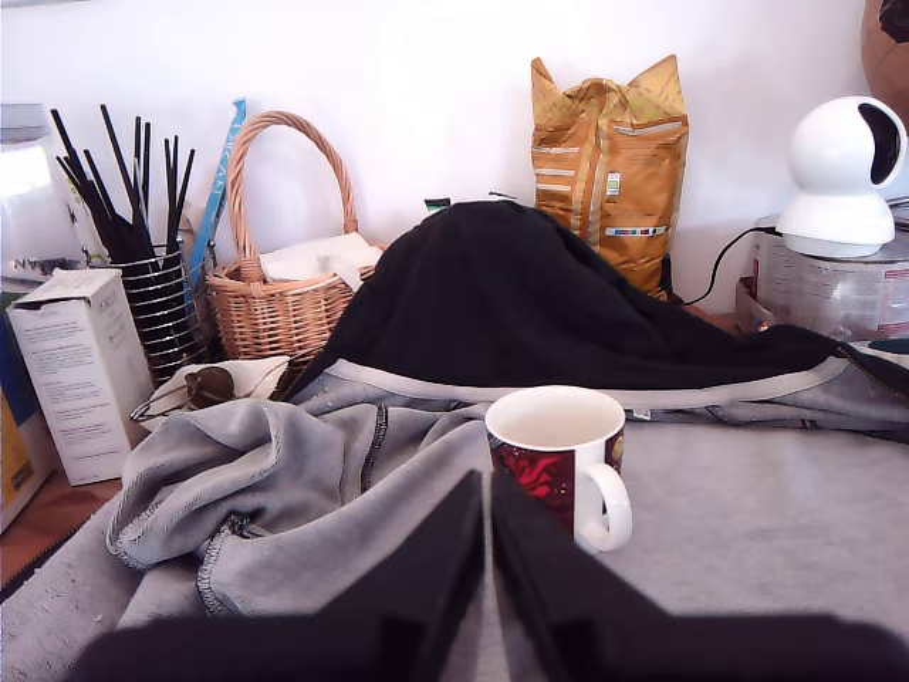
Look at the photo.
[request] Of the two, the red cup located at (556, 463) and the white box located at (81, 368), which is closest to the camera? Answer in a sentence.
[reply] Of the red cup located at (556, 463) and the white box located at (81, 368), the camera is closer to the red cup.
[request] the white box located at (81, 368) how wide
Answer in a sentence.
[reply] In reality, the white box located at (81, 368) is 3.9 inches wide.
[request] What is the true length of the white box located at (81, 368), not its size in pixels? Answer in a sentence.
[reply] The estimate for the length of the white box located at (81, 368) is 7.0 inches.
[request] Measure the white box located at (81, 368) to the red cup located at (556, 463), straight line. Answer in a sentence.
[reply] The red cup located at (556, 463) lies at a distance from the white box located at (81, 368) of about 14.4 inches.
